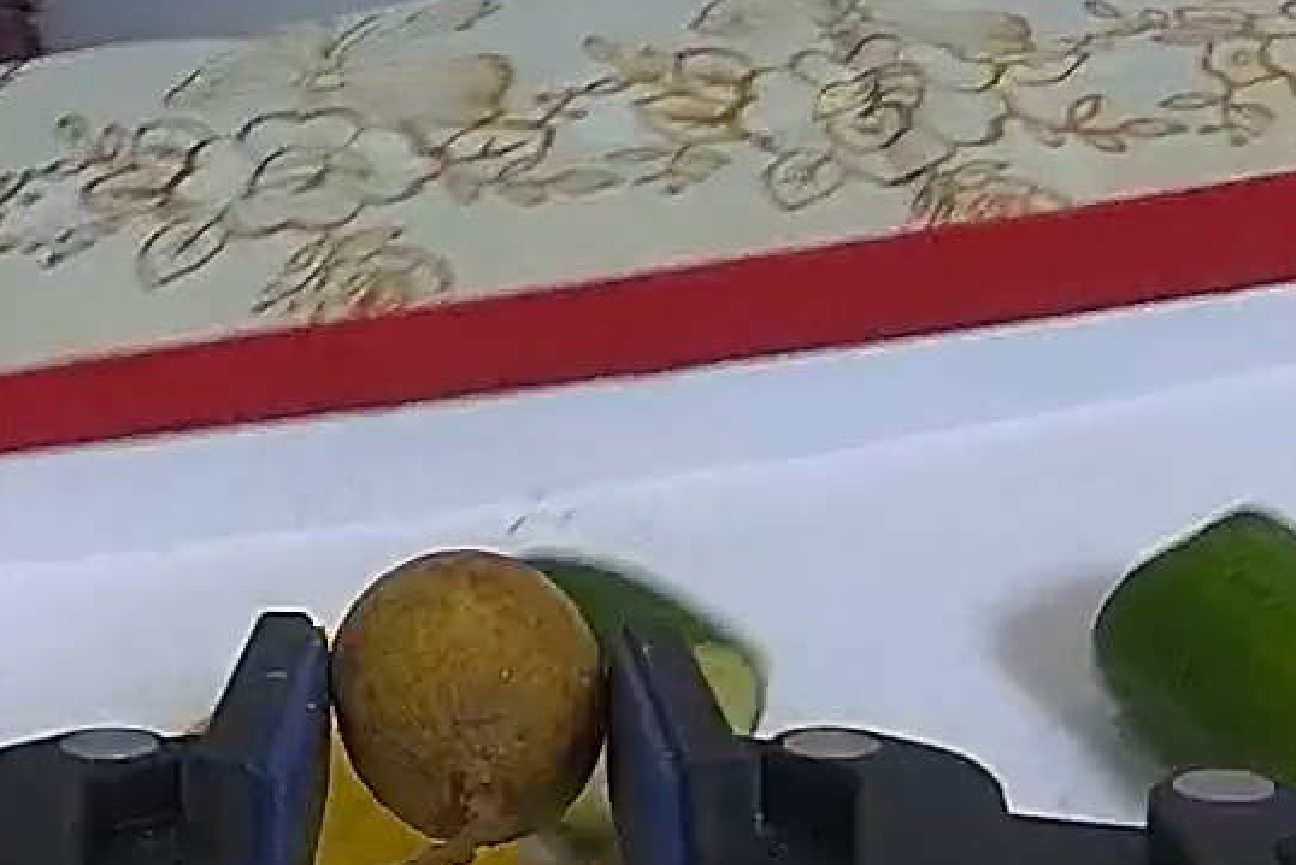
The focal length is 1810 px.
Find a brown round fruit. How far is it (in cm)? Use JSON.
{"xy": [458, 663], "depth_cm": 12.6}
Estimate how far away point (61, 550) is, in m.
0.27
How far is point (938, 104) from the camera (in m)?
0.37
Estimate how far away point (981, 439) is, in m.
0.27
